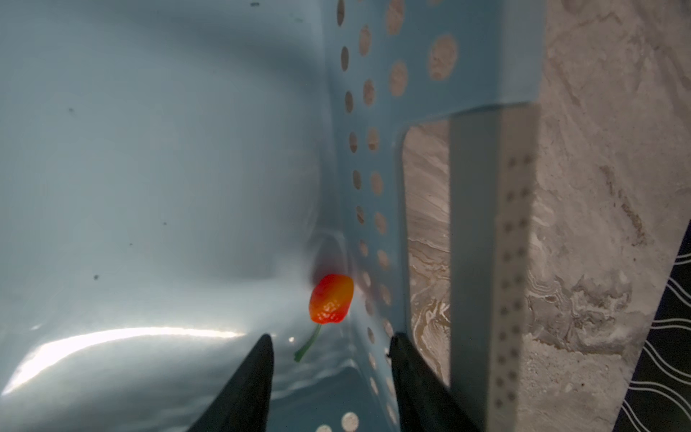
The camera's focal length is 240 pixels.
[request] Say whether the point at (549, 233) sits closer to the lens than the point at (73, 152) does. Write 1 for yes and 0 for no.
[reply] 0
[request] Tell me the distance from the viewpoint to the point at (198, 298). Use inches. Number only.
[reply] 4.4
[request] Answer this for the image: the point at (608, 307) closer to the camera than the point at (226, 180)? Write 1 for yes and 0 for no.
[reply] 0
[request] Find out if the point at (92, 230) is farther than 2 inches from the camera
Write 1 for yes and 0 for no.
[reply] 1
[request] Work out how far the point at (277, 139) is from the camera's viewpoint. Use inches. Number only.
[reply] 4.3
